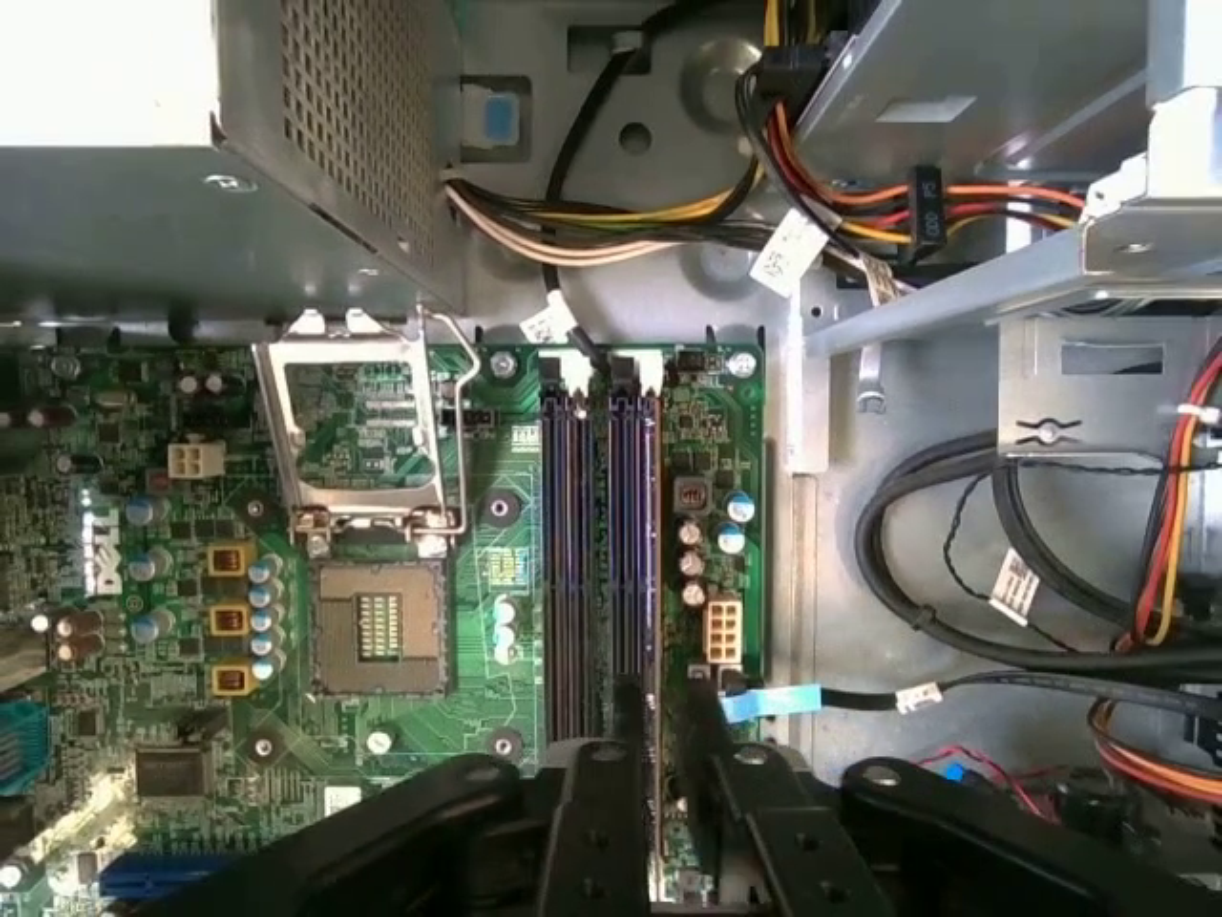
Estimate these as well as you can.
[request] Against the green motherboard at x=170, y=572, is the ram positioned right or left in this shot?
[reply] right
[request] If the processor socket were picked up and set down at the green motherboard at x=170, y=572, which way would it have moved across the image: left or right?
[reply] left
[request] Is the processor socket over 7.8 cm across?
[reply] nope
